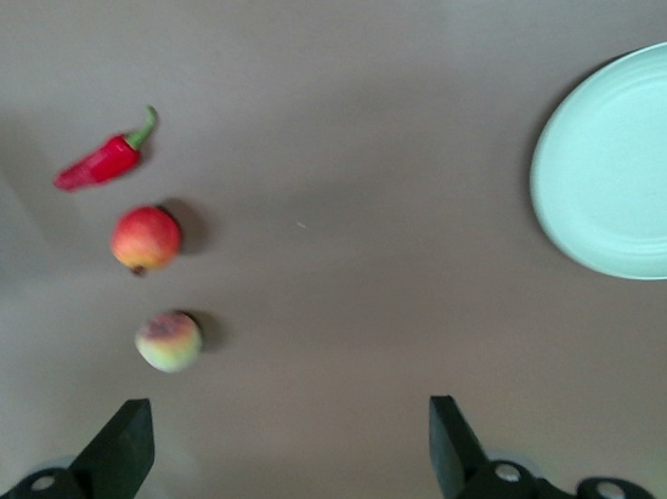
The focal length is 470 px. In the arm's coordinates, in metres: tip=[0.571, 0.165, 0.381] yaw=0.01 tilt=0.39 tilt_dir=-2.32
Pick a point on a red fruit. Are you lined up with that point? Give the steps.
Red fruit: at (147, 237)
Spot straight below the gripper: (405, 157)
Gap right in the picture ≈ -0.284 m
Gap up in the picture ≈ -0.095 m
Picture right, in the arm's axes = (cos(yaw), sin(yaw)) = (cos(0.01), sin(0.01)) = (1.000, 0.010)
Picture up, in the arm's axes = (-sin(yaw), cos(yaw)) = (-0.010, 1.000)
Move = gap right × picture right + gap up × picture up = -0.284 × (1.000, 0.010) + (-0.095) × (-0.010, 1.000) = (-0.283, -0.098) m
Goal = tip + move = (0.571, 0.165) + (-0.283, -0.098) = (0.288, 0.067) m
Distance to move = √((-0.283)² + (-0.098)²) = 0.299 m
Lined up (within 0.02 m)? 0.299 ≥ 0.02, so no
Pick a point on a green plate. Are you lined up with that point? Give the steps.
Green plate: at (636, 165)
Spot straight below the gripper: (405, 157)
Gap right in the picture ≈ 0.219 m
Gap up in the picture ≈ 0.005 m
Picture right, in the arm's axes = (cos(yaw), sin(yaw)) = (cos(0.01), sin(0.01)) = (1.000, 0.010)
Picture up, in the arm's axes = (-sin(yaw), cos(yaw)) = (-0.010, 1.000)
Move = gap right × picture right + gap up × picture up = 0.219 × (1.000, 0.010) + 0.005 × (-0.010, 1.000) = (0.219, 0.007) m
Goal = tip + move = (0.571, 0.165) + (0.219, 0.007) = (0.790, 0.172) m
Distance to move = √(0.219² + 0.007²) = 0.219 m
Lined up (within 0.02 m)? 0.219 ≥ 0.02, so no
